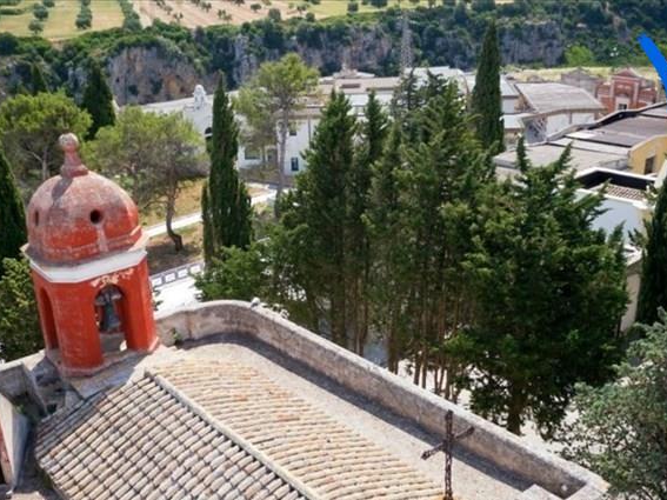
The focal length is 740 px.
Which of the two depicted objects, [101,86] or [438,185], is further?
[101,86]

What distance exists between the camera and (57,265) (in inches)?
464

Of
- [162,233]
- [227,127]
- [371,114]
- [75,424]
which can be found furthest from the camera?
[162,233]

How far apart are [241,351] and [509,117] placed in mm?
48389

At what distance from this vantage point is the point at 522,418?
61.1 ft

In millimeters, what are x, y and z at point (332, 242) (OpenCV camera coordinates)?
(-47, -216, 22603)

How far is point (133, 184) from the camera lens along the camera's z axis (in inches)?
1559

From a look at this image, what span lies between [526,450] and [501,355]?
590 cm

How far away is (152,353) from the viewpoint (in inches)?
517

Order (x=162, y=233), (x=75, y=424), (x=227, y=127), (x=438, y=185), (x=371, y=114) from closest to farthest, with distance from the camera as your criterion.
(x=75, y=424)
(x=438, y=185)
(x=371, y=114)
(x=227, y=127)
(x=162, y=233)

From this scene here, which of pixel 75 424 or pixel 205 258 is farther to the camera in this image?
pixel 205 258

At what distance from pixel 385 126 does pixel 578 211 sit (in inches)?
299

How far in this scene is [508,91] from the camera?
222ft

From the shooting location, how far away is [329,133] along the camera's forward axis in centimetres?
2199

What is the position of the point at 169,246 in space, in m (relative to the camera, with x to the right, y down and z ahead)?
(-9.72, -0.21, 43.47)

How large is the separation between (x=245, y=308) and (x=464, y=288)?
671 centimetres

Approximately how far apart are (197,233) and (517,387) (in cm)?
3103

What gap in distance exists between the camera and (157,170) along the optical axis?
40.1 meters

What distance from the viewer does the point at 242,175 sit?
5646 centimetres

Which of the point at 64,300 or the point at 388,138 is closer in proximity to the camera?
the point at 64,300

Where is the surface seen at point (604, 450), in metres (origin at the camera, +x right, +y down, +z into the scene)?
(4.98, 3.69, 14.08)

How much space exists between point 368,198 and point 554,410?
803 cm

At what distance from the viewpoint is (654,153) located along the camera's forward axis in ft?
122
